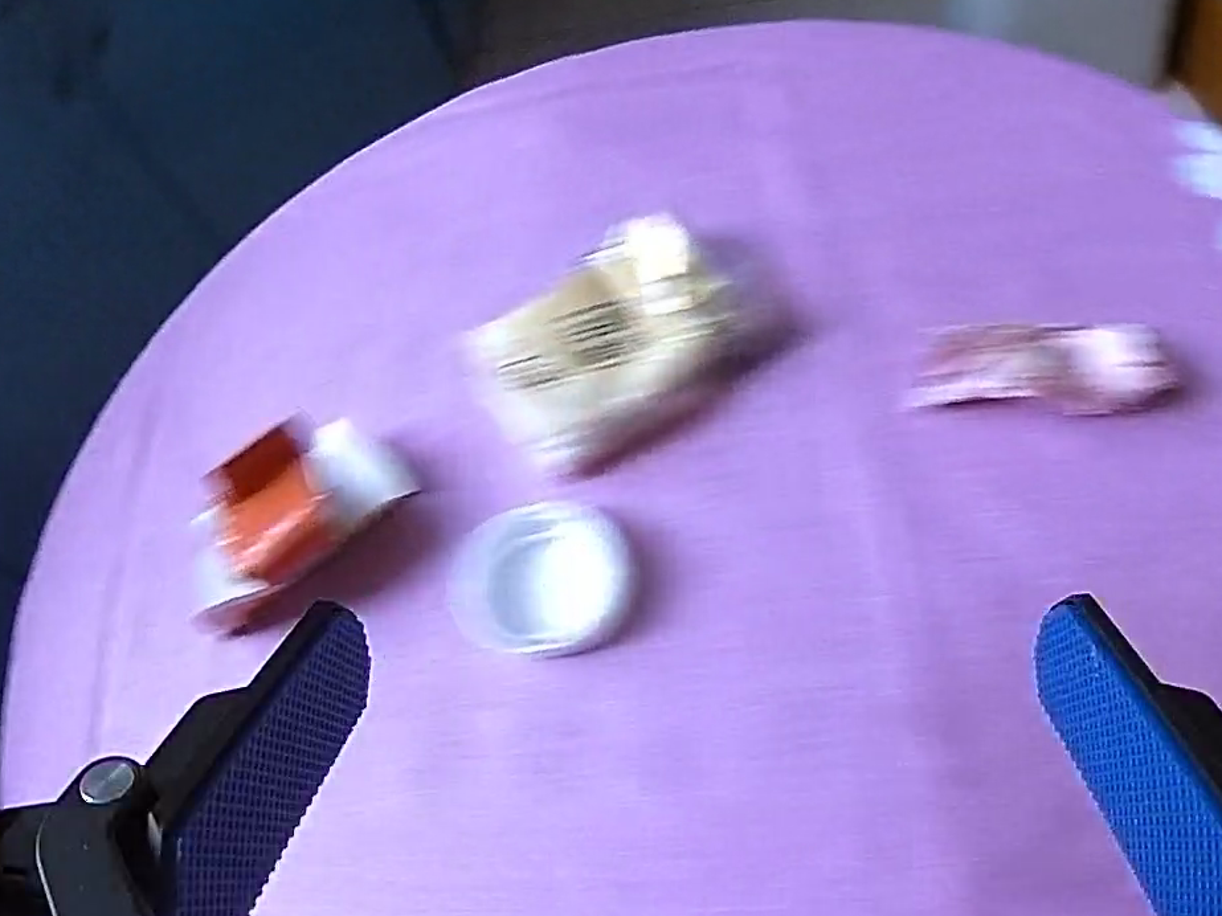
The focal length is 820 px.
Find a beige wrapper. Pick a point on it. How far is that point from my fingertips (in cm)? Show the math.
Where the fingertips would meet: at (697, 604), depth ≈ 13.1 cm
Beige wrapper: at (609, 339), depth ≈ 23.6 cm
Forward = object depth - fingertip depth = 23.6 - 13.1 = 10.5 cm
Right of the fingertips ≈ -2.6 cm
Down from the fingertips ≈ -4.9 cm
Distance = sqrt(forward^2 + right^2 + down^2) = sqrt(10.5^2 + (-2.6)^2 + (-4.9)^2) = 11.9 cm
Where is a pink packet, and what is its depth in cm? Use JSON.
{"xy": [1046, 364], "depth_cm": 20.0}
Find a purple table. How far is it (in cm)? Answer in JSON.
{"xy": [703, 862], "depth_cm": 16.8}
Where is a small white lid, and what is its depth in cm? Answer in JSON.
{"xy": [544, 579], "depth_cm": 21.2}
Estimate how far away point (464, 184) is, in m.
0.304
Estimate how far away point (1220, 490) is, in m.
0.190
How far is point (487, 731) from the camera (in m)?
0.193
